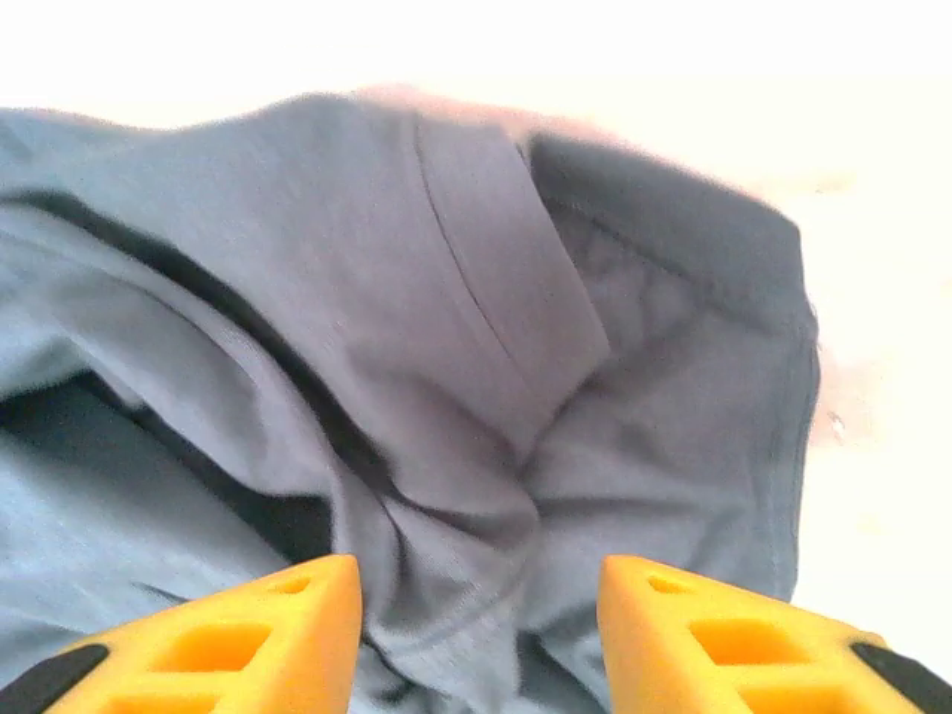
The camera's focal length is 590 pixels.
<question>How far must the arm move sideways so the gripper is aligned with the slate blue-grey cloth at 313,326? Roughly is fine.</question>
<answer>0.04 m to the left</answer>
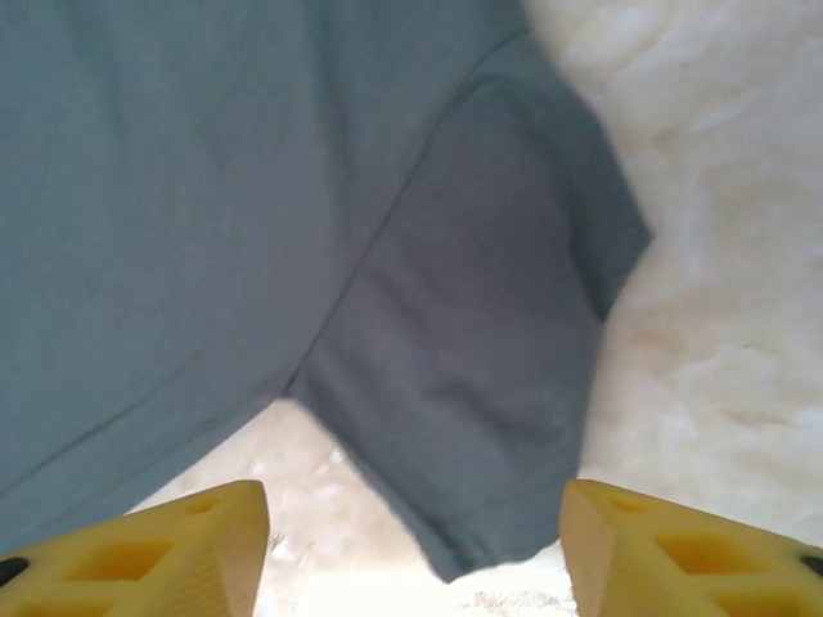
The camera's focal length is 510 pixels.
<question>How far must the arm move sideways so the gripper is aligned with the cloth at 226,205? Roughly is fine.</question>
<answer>0.10 m to the left</answer>
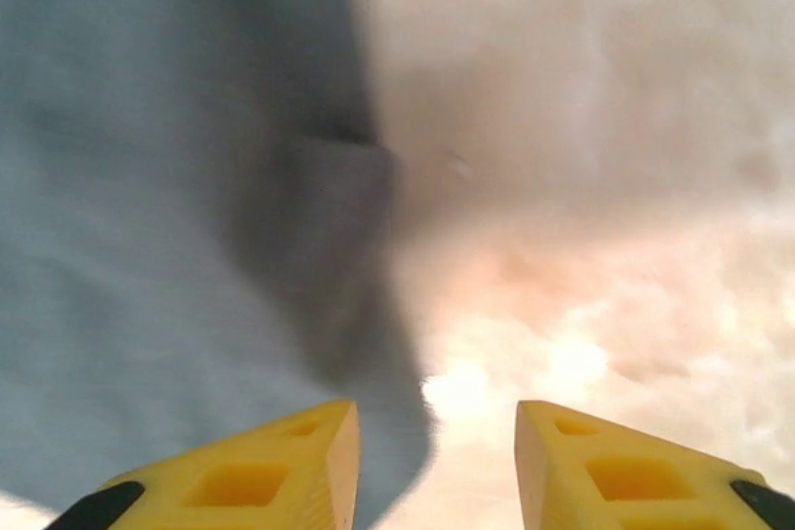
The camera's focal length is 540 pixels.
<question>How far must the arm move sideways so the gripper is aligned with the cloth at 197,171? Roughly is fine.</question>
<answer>0.06 m to the left</answer>
